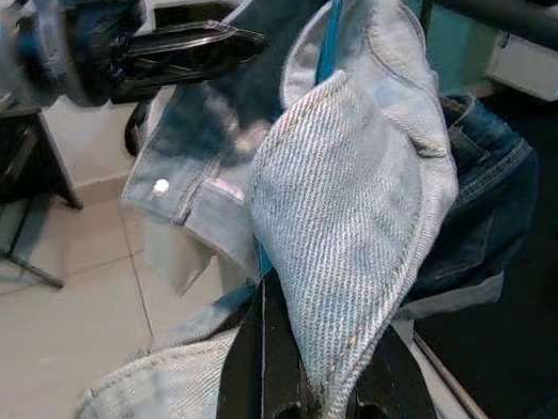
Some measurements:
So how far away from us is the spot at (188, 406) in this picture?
0.116 m

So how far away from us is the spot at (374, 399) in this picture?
0.066 m

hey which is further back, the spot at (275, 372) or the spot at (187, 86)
the spot at (187, 86)

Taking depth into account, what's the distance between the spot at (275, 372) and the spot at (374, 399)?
0.016 m

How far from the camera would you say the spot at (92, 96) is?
0.255 m

